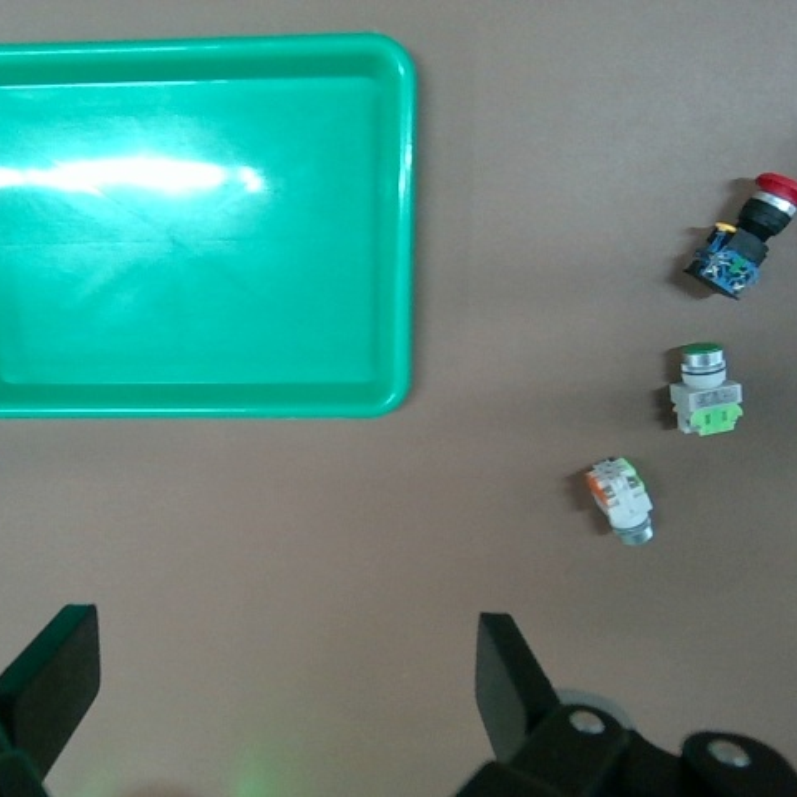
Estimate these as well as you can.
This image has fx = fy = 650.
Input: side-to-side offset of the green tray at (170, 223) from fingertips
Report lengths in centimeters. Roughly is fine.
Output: It comes to 10 cm left.
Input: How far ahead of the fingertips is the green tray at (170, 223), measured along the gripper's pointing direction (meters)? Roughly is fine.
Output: About 0.31 m.
